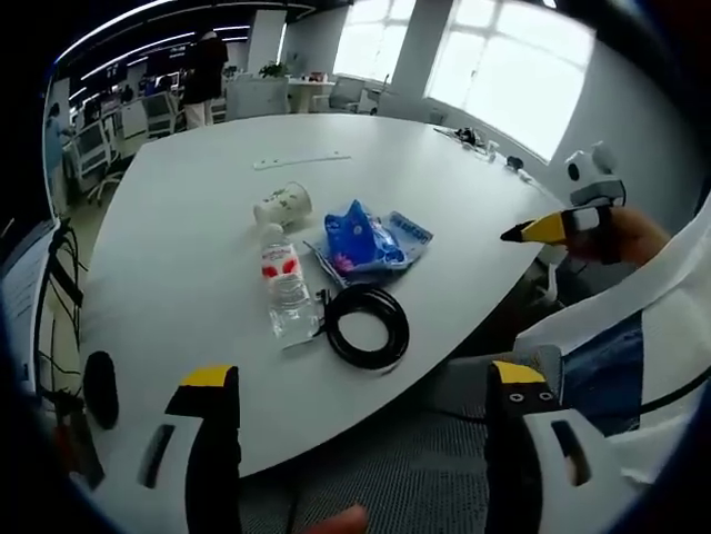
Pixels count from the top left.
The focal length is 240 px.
Tell me if the spot at [529, 156] is farther away than the spot at [328, 439].
yes

Say whether the spot at [519, 117] sits closer to the lens than the spot at [241, 333] does.
no

depth of the spot at [297, 176]
Answer in meters.
0.522 m

Camera distance of the spot at [447, 160], in meters?
0.886 m

How far back from the lens is the spot at [491, 307], in meters?
0.368 m

